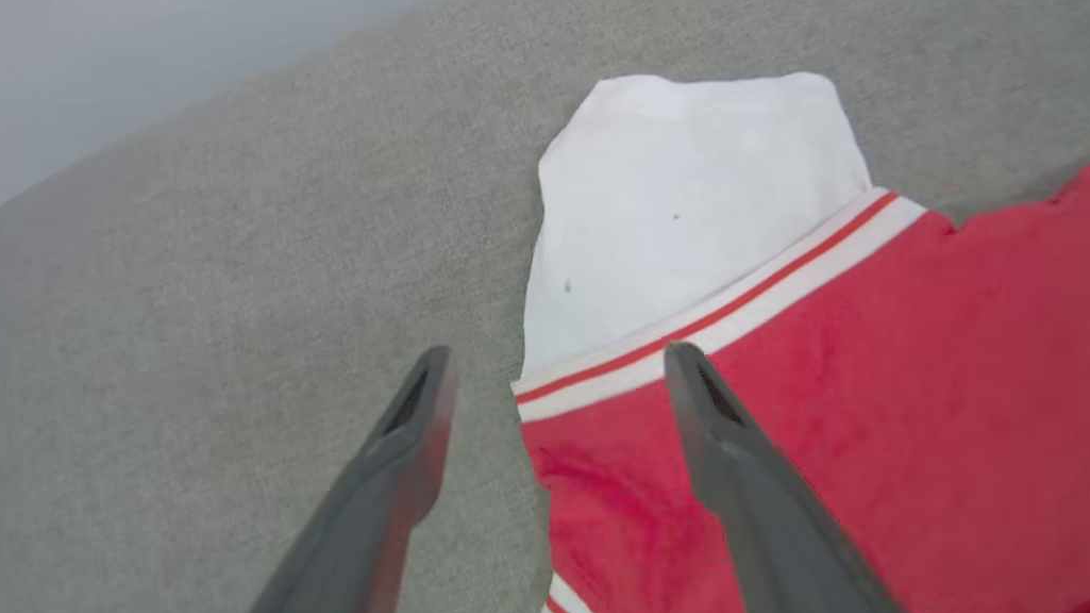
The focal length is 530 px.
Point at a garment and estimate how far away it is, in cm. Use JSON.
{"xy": [698, 170], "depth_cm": 22.4}
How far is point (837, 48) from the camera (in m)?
0.248
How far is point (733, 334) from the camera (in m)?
0.204
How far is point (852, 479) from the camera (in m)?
0.186
